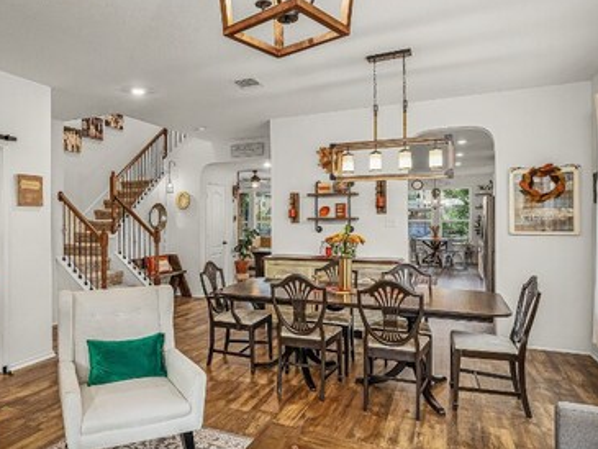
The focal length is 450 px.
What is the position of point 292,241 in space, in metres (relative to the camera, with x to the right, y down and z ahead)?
(-0.15, 0.24, 6.50)

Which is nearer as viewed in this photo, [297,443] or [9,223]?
[297,443]

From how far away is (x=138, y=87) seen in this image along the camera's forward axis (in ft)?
15.4

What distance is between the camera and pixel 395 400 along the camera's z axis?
384 centimetres

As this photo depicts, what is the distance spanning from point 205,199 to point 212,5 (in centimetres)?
596

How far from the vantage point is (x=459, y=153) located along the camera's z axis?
35.3 feet

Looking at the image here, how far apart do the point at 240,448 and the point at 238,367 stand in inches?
63.7

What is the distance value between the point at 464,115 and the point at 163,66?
3.61 metres

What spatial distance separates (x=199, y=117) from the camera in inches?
245

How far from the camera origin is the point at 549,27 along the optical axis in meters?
3.84

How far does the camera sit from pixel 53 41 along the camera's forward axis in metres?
3.33

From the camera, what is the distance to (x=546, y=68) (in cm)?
489

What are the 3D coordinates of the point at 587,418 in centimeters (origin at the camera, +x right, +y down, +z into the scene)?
(118, 82, 216)

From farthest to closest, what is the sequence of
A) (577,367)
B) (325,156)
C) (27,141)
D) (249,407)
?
(325,156) > (577,367) > (27,141) > (249,407)

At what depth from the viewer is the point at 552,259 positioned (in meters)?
5.57

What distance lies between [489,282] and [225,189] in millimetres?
5148

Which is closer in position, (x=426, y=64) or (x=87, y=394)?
(x=87, y=394)

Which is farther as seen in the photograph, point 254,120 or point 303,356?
point 254,120

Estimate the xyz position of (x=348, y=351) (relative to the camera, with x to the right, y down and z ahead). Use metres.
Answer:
(0.42, 1.20, 4.44)

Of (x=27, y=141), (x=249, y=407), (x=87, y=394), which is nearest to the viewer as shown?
(x=87, y=394)

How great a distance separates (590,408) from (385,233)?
407 centimetres

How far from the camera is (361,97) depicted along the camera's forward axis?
555 cm

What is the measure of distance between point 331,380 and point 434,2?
3.12 m
